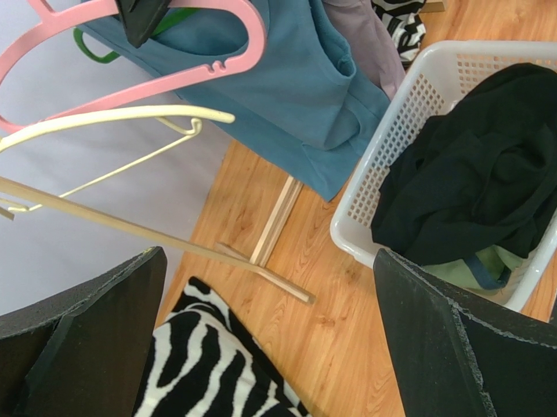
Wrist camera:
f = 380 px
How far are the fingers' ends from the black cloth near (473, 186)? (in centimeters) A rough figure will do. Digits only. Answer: 36
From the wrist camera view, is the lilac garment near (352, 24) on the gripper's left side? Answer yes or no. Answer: No.
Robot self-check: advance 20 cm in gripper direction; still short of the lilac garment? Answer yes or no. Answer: Yes.
